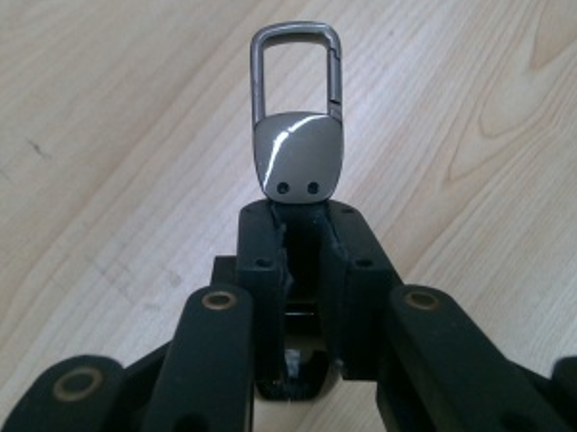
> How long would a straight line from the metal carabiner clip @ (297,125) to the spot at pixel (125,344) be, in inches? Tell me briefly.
About 5.3 inches, straight-line.
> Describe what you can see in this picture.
A black robotic gripper reaches in from the bottom of the picture, with its two fingers close together. A shiny grey metal clip with an open loop is at the fingertips. Behind it is a light wood-grain surface.
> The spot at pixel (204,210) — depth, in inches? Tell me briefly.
Depth: 7.7 inches.
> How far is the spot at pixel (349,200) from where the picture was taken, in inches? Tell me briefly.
7.8 inches from the camera.
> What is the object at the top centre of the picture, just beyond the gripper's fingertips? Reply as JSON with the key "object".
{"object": "metal carabiner clip"}
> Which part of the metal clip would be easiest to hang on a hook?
The open loop at the top.
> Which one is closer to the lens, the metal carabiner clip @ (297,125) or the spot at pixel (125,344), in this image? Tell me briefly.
The metal carabiner clip @ (297,125) is closer to the camera.
